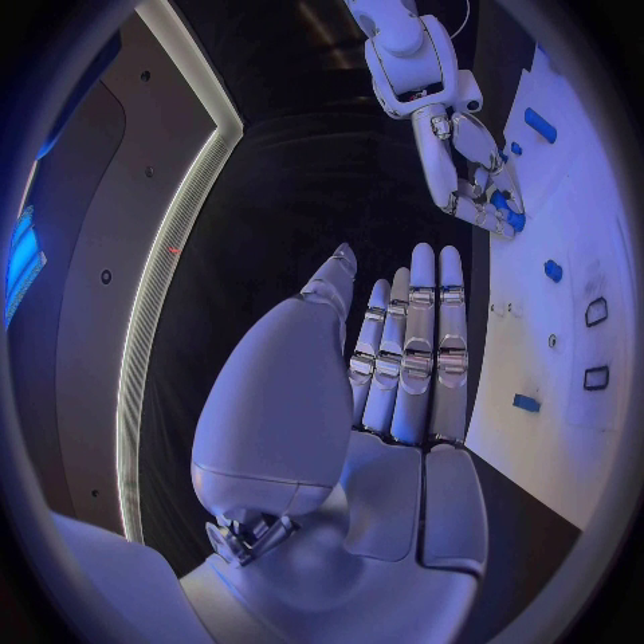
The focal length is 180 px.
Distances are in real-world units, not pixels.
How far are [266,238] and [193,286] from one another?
52.9cm

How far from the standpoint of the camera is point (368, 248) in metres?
0.622

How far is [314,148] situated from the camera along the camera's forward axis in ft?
2.802

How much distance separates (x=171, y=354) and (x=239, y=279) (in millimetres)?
607

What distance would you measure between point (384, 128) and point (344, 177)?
1.274 ft

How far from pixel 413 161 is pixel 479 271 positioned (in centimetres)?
66.4

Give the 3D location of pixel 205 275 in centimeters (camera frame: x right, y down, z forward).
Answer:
(-66.6, -21.1, 88.5)

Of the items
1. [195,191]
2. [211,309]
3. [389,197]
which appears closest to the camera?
[389,197]

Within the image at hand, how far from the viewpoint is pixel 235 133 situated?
121.2cm

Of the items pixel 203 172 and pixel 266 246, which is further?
pixel 203 172

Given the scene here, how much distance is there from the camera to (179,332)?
864 mm

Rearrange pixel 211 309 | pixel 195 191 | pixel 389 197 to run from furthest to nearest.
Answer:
pixel 195 191
pixel 211 309
pixel 389 197

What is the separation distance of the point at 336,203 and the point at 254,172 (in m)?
0.691

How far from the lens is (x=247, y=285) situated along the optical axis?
761mm

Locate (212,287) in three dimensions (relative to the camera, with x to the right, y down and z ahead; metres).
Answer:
(-0.585, -0.146, 0.841)

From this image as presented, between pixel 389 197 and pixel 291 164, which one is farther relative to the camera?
pixel 291 164

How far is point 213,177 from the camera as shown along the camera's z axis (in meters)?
1.160

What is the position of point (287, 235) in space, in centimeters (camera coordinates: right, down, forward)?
(-16.3, -30.3, 75.1)

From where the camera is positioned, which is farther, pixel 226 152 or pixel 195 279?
pixel 226 152

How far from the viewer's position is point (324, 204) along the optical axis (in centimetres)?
73.0

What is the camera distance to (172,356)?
0.843 meters

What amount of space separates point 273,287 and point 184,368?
619 mm

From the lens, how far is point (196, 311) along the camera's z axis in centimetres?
84.6
